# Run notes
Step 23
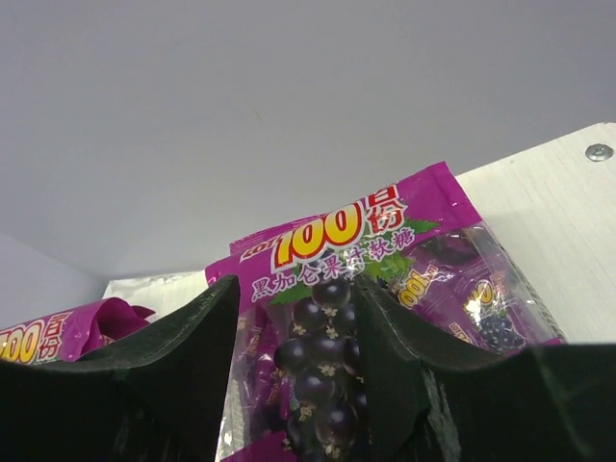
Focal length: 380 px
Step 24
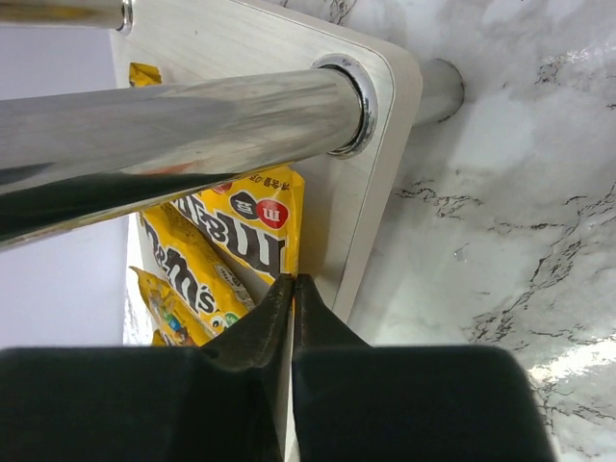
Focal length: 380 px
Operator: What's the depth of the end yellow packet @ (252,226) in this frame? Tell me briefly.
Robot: 5.7 in.
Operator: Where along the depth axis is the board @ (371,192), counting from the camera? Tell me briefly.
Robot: About 4.9 in.
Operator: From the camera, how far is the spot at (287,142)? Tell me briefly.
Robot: Roughly 3.8 in from the viewpoint.
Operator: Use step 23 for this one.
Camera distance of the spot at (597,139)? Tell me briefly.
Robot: I'd estimate 8.3 in.
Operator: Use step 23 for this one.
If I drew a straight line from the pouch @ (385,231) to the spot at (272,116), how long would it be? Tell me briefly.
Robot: ~11.3 in
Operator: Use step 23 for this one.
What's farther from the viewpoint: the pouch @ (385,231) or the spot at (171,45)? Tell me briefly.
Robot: My answer is the spot at (171,45).
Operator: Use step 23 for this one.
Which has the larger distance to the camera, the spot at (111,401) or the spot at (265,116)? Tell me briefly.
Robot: Farther: the spot at (265,116)
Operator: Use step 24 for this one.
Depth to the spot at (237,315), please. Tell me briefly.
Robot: About 7.2 in from the camera.
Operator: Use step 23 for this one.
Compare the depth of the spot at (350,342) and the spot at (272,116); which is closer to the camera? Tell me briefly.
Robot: The spot at (350,342), by the look of it.
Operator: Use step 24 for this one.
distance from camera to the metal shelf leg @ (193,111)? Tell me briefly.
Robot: The camera is 3.1 in from the metal shelf leg @ (193,111).
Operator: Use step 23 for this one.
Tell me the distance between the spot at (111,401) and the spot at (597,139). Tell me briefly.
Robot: roughly 10.2 in
